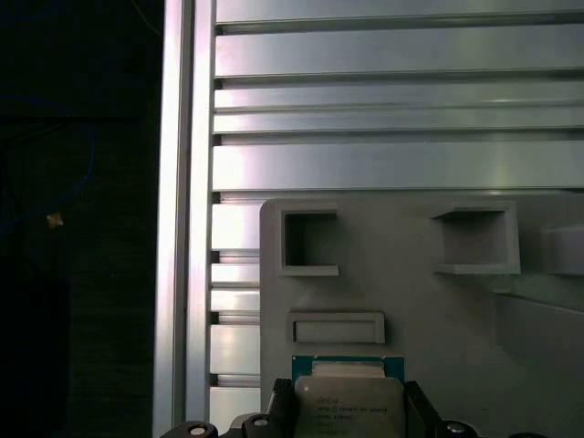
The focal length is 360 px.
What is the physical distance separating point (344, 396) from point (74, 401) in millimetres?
1184

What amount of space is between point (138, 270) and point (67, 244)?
0.232 meters

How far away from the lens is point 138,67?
109.8 centimetres

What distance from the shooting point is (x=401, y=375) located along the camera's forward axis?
13.6 cm

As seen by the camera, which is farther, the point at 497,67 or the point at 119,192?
the point at 119,192

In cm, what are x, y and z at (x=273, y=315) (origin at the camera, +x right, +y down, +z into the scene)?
(-1.3, 5.7, 22.4)

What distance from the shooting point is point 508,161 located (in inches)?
9.10

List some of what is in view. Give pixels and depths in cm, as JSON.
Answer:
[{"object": "cpu", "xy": [349, 409], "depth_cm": 11.8}, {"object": "grey plastic tray", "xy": [411, 302], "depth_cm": 22.1}]

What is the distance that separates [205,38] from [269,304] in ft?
0.607

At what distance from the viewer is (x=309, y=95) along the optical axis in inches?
9.54

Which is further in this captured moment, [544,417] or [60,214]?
[60,214]

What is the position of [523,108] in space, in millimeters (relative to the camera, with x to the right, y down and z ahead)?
(150, -76, 234)

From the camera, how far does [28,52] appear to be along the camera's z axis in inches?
44.34

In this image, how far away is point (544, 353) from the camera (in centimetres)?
17.0

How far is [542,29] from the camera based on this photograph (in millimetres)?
236

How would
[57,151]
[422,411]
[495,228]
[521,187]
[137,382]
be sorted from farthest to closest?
1. [57,151]
2. [137,382]
3. [521,187]
4. [495,228]
5. [422,411]

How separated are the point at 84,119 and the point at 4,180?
286 millimetres

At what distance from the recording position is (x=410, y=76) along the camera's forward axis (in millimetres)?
240
